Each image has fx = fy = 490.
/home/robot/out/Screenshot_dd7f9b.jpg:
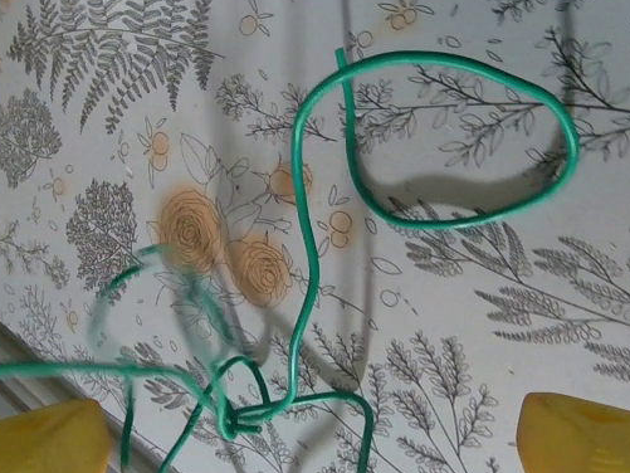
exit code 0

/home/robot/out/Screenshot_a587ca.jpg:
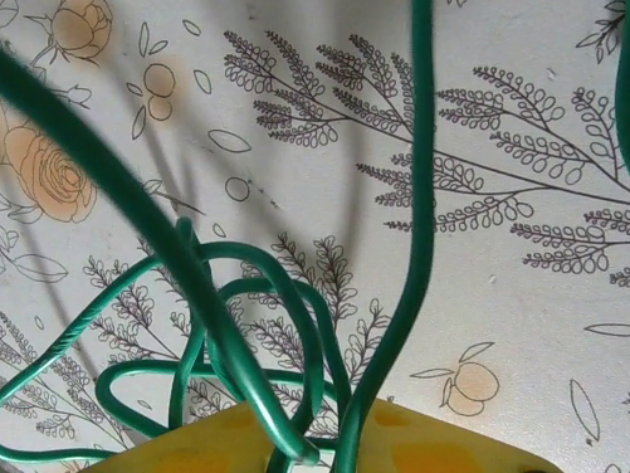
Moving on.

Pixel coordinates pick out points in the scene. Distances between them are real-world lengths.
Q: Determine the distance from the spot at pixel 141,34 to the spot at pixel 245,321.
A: That's roughly 74 mm.
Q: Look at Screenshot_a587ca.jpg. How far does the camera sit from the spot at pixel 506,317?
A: Somewhere near 102 mm.
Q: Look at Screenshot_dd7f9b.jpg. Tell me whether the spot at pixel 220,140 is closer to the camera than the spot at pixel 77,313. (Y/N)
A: Y
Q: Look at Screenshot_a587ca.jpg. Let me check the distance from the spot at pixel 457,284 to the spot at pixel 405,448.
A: Roughly 43 mm in a straight line.
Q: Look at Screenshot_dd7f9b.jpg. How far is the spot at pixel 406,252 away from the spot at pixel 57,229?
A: 199 mm or so.
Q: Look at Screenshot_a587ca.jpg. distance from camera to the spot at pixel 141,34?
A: About 115 mm.
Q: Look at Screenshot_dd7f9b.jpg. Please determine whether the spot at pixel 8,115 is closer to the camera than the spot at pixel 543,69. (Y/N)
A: N
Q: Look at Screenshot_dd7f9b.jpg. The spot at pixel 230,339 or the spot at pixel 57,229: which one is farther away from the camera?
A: The spot at pixel 57,229 is further away.
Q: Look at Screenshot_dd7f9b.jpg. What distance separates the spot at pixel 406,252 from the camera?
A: 167 mm, roughly.
